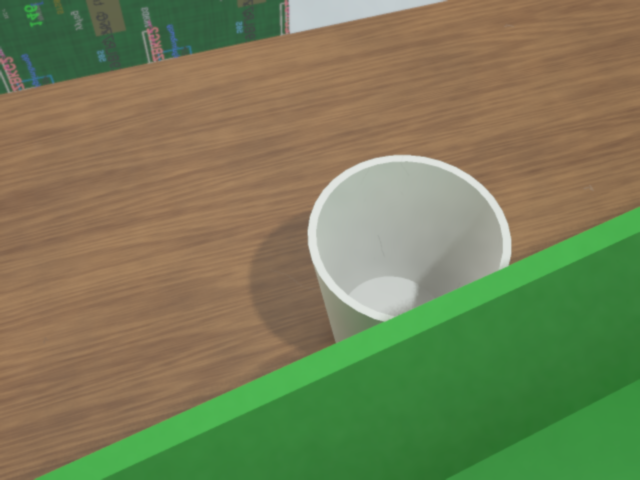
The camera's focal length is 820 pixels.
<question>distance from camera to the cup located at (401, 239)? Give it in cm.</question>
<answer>It's about 36.7 centimetres away.</answer>
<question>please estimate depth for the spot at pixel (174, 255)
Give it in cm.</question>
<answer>That's 39.6 centimetres.</answer>
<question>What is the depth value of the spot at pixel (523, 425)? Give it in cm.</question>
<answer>Somewhere near 32.4 centimetres.</answer>
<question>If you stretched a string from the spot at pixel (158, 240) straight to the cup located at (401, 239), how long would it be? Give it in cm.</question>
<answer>That's roughly 12.0 centimetres.</answer>
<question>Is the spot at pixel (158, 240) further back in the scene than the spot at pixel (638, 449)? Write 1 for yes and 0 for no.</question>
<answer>1</answer>
